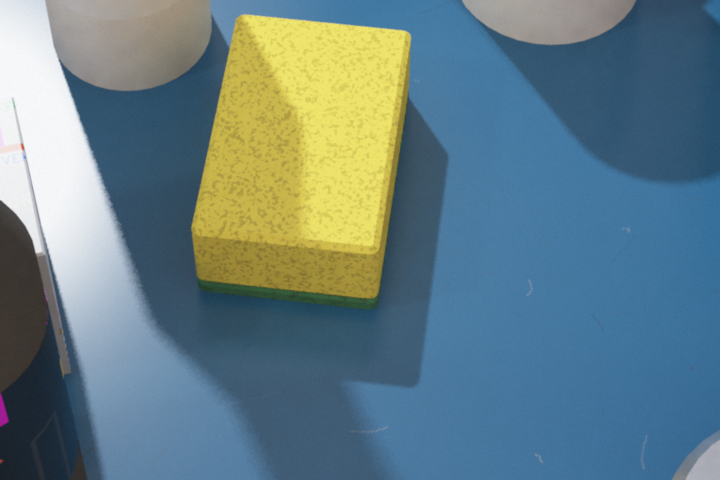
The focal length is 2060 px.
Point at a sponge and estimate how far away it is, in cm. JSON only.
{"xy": [303, 163], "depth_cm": 69.3}
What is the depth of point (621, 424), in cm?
67.9
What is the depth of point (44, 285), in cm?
64.3
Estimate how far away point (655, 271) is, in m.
0.713
